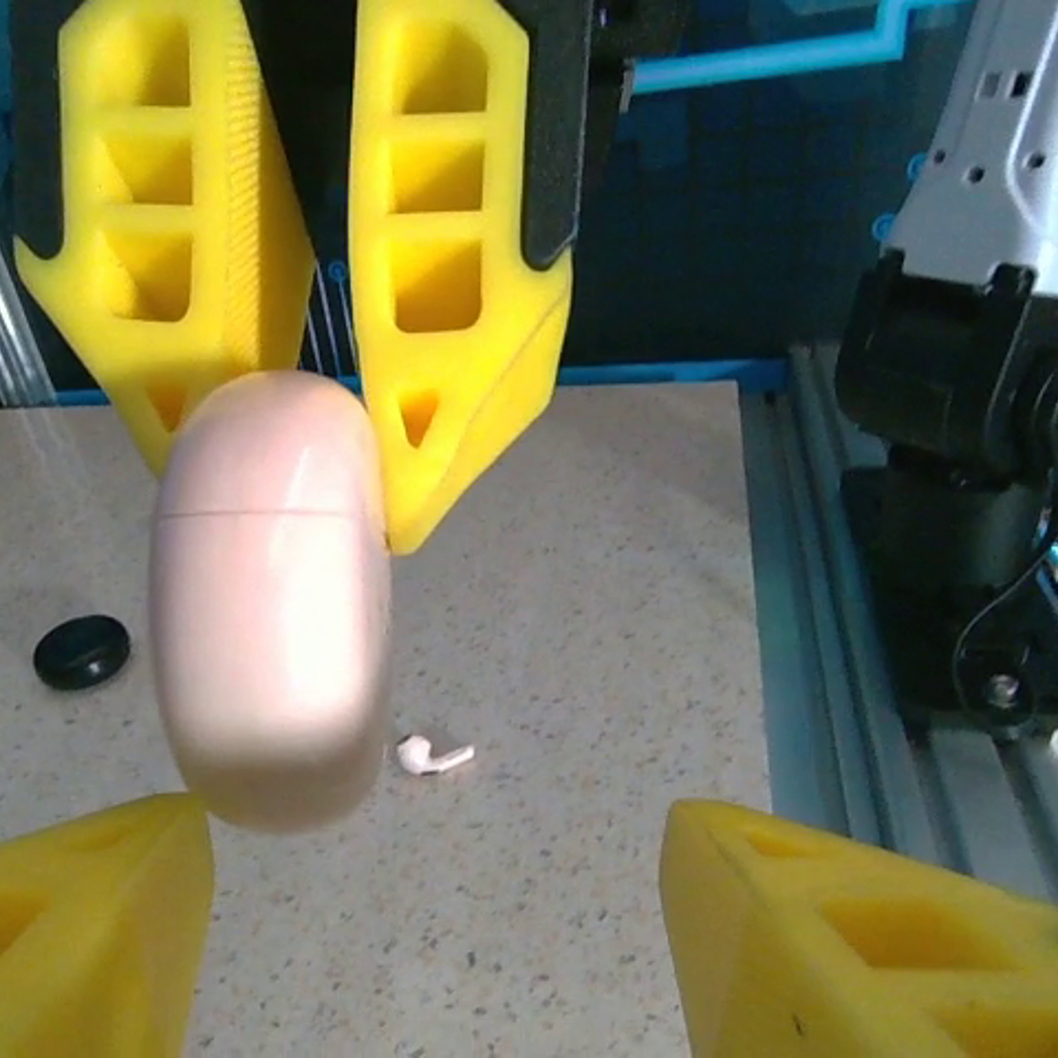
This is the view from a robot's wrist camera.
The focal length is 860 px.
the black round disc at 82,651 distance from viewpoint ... 17.2 inches
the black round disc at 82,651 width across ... 1.9 inches
